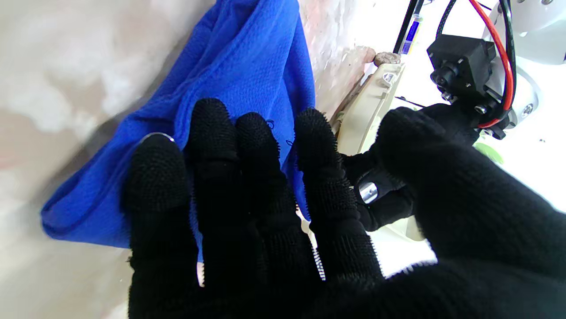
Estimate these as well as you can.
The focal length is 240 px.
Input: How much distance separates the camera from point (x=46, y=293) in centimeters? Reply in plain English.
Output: It's roughly 10.8 cm from the lens.
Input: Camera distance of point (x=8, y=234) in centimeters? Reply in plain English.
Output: It's roughly 8.7 cm from the lens.
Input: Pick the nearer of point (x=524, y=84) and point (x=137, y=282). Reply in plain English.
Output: The closer one is point (x=137, y=282).
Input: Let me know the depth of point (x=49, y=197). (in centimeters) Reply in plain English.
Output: Roughly 9.3 cm.
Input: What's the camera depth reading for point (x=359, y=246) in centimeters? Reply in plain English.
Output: Somewhere near 9.2 cm.
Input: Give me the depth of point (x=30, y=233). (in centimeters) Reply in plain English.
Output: I'd say 9.3 cm.
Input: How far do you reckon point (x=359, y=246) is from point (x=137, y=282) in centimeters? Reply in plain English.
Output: Somewhere around 7.9 cm.
